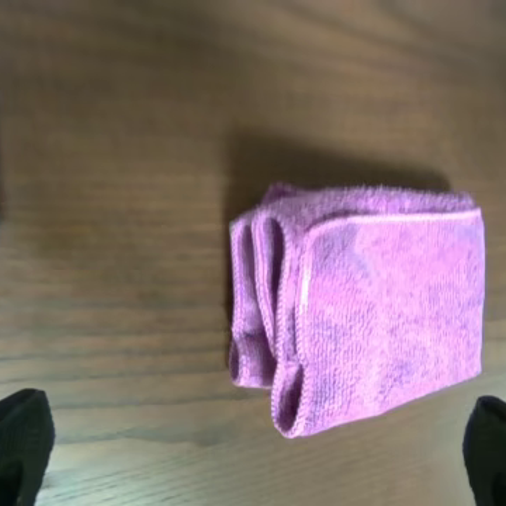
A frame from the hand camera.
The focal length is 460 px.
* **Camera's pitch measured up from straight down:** 22 degrees
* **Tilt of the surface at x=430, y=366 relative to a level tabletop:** 4 degrees
